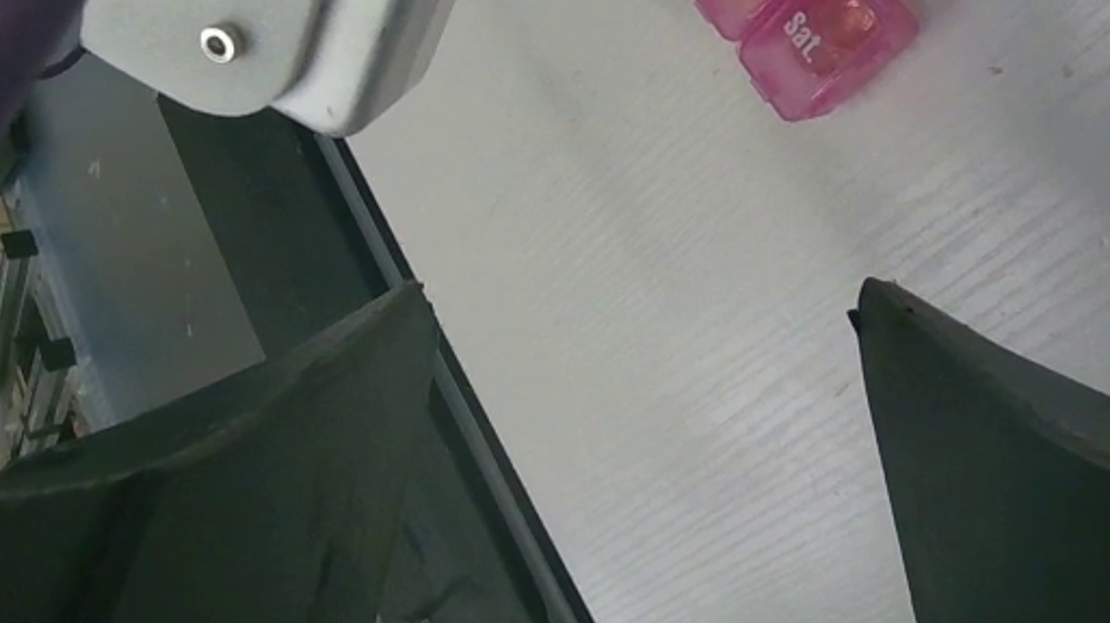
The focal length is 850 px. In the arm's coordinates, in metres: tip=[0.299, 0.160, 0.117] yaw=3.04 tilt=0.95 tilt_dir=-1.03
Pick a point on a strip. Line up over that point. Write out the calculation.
Strip: at (803, 20)
Going straight down, the gripper lands at: (904, 216)
Offset right in the picture ~ -0.019 m
Offset up in the picture ~ 0.052 m
Picture right, in the arm's axes = (cos(yaw), sin(yaw)) = (cos(3.04), sin(3.04)) = (-0.995, 0.101)
Picture up, in the arm's axes = (-sin(yaw), cos(yaw)) = (-0.101, -0.995)
Move = offset right * picture right + offset up * picture up = -0.019 * (-0.995, 0.101) + 0.052 * (-0.101, -0.995) = (0.014, -0.054) m
New position = tip + move = (0.299, 0.160) + (0.014, -0.054) = (0.313, 0.106) m
Distance to move = sqrt(0.014**2 + (-0.054)**2) = 0.056 m
Lined up before the move (within 0.02 m)? 0.056 >= 0.02, so no
